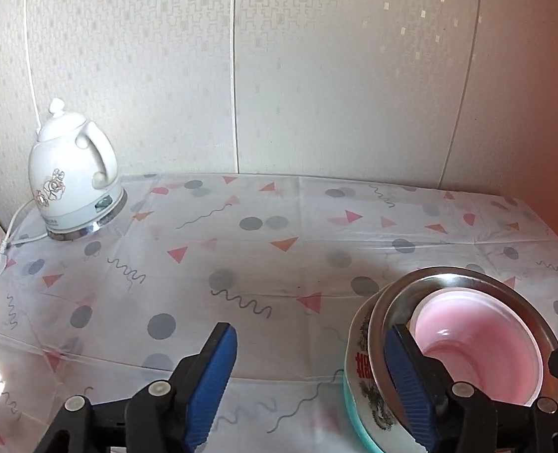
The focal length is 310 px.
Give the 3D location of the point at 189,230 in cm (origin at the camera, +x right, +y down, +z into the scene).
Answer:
(-12.1, 0.4, 39.7)

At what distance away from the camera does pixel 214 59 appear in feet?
1.35

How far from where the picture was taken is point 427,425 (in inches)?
2.39

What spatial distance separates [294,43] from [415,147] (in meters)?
0.28

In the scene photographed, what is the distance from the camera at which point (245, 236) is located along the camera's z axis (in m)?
0.39

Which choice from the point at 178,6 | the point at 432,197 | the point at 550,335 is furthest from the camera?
the point at 432,197

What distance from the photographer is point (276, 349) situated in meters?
0.26

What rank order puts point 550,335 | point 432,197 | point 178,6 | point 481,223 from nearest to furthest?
point 550,335 → point 178,6 → point 481,223 → point 432,197

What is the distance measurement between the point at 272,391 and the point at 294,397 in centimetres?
1.9

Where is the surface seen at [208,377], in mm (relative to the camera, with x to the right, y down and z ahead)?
(-22, 44, 82)

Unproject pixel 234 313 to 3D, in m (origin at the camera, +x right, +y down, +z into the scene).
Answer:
(-0.045, 0.085, 0.291)

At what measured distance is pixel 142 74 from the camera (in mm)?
414

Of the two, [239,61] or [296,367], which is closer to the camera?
[296,367]

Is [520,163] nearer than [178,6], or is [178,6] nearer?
[178,6]

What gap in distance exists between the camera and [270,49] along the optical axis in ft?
1.33

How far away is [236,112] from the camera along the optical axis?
1.532ft

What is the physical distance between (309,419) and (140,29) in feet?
1.78

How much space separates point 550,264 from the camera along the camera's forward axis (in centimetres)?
32.9

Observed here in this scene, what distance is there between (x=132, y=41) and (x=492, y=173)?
0.72 meters

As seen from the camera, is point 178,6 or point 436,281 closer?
point 436,281

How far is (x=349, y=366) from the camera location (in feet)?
0.60

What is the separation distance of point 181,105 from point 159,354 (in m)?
0.38

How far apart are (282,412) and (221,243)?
0.724ft
